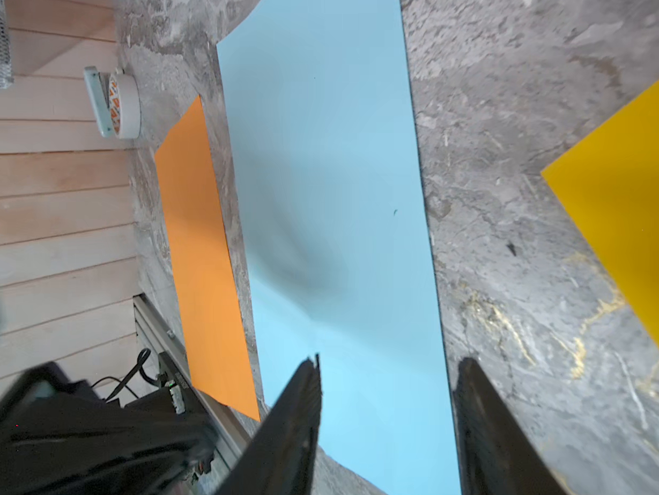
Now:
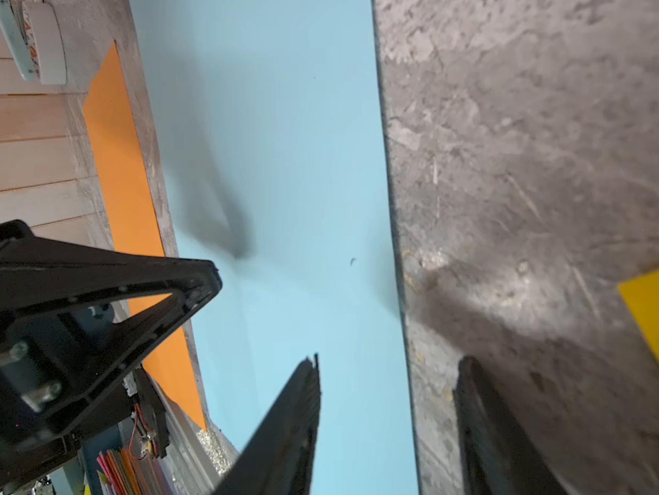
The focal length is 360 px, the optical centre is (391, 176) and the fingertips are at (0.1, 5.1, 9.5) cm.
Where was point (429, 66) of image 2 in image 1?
[439, 79]
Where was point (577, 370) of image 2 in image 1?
[531, 235]
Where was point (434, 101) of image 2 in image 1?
[443, 98]
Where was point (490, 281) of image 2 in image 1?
[482, 196]
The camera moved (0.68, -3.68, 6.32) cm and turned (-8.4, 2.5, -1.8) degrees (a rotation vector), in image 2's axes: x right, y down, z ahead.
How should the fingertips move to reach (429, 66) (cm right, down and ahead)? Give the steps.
Match in image 1: (439, 79)
Lens distortion: small, but non-square pixels can throw off triangulation
Estimated depth ≈ 8.8 cm
Right of the camera ≈ 0.9 cm
Down from the camera ≈ -2.5 cm
Offset = (right, down, depth) - fingertips = (0.9, -2.5, 8.8) - (0.1, 5.1, 9.5) = (0.8, -7.6, -0.7) cm
If I closed now, would that point be between the fingertips? no
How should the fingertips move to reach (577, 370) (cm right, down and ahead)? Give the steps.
Match in image 1: (531, 235)
Lens distortion: small
With the camera's turn undone = (531, 235) rotated by (8.4, -2.5, 1.8) degrees = (510, 185)
Parallax in y = 185 - 370 = -185 px
Pixels from centre = 185 - 176 = 9 px
Depth = (focal length * move down - pixels from centre * move ahead) / parallax = (360 * (-3.68) - 9 * 6.32) / (-185) = (-1324.8 - 56.88) / (-185) = -1381.68 / (-185) = 7.5 cm
Right of the camera ≈ 3.9 cm
Down from the camera ≈ 3.8 cm
Offset = (right, down, depth) - fingertips = (3.9, 3.8, 7.5) - (0.1, 5.1, 9.5) = (3.8, -1.3, -2.0) cm
If I closed now, would that point be between the fingertips? no
